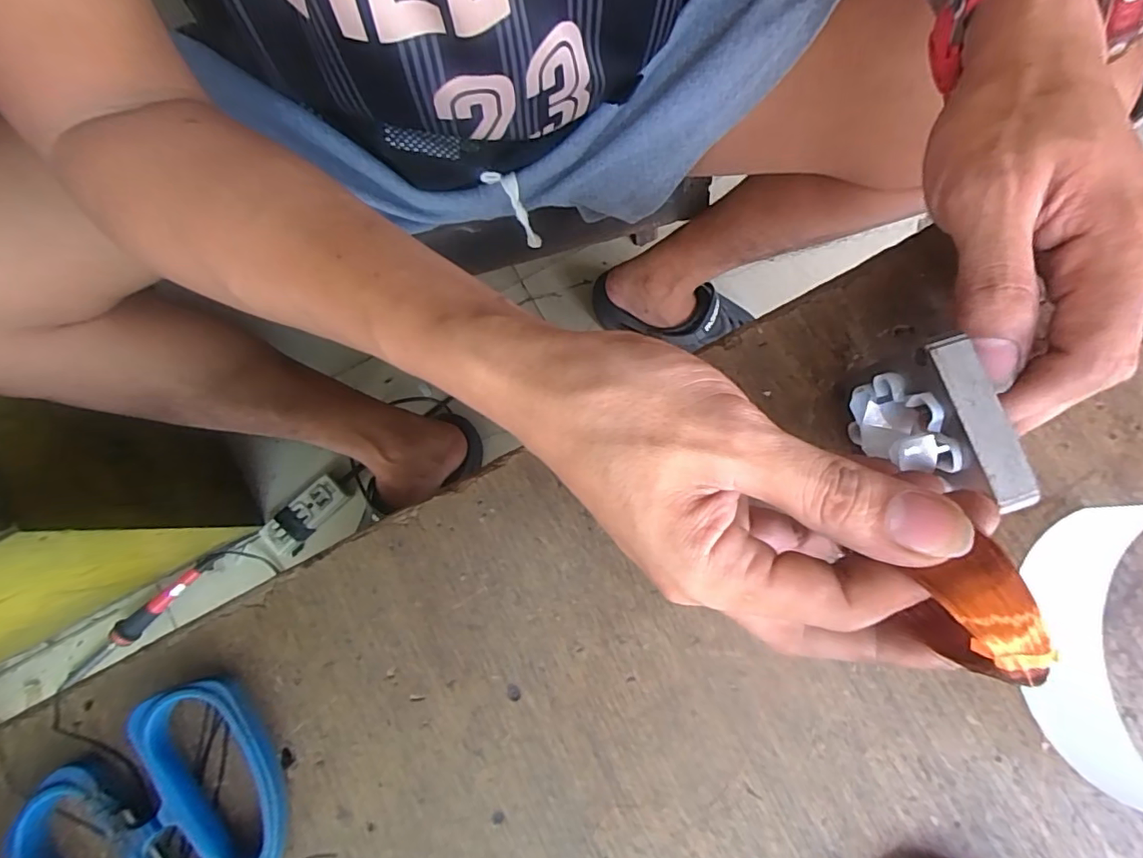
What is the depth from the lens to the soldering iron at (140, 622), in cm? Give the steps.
Edge pixels: (70, 671), (225, 554)
Actual size across the view ≈ 24.0 cm
Size in the image = √((225 − 70)² + (671 − 554)²) = 194 px
Focal length ≈ 520 px
Depth = focal length × actual size ÷ size in the image = 520 × 24.0 ÷ 194 = 64.3 cm
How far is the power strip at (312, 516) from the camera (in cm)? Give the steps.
Edge pixels: (338, 483), (274, 551)
Actual size across the view ≈ 12.1 cm
Size in the image = √((338 − 274)² + (551 − 483)²) = 93 px
Depth = focal length × actual size ÷ size in the image = 520 × 12.1 ÷ 93 = 67.7 cm
